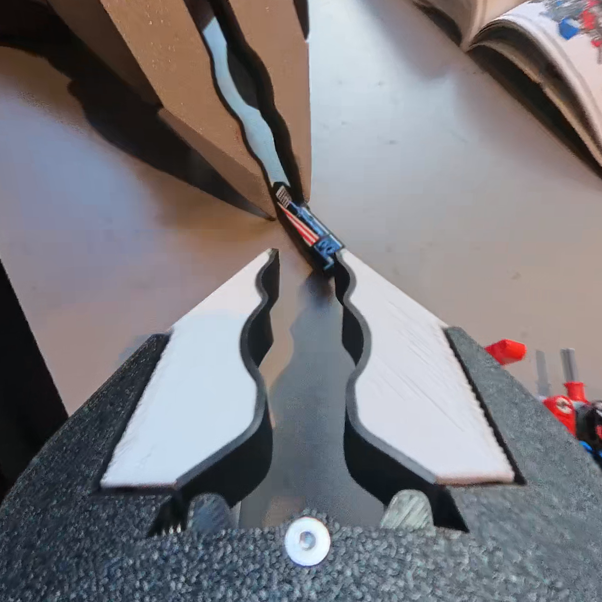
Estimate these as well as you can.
In this image, which is closer: the point at (53,342) or the point at (533,335)?
Answer:
the point at (53,342)
Estimate the camera's range to the point at (406,462). Use cm.
Answer:
about 6.6 cm
distance from camera to the point at (204,46), in cm?
Answer:
about 13.8 cm
Camera distance of the point at (427,231), in cm?
Answer:
about 19.3 cm
How far from the camera would you say the point at (562,29) is, in cm?
Answer:
about 20.9 cm
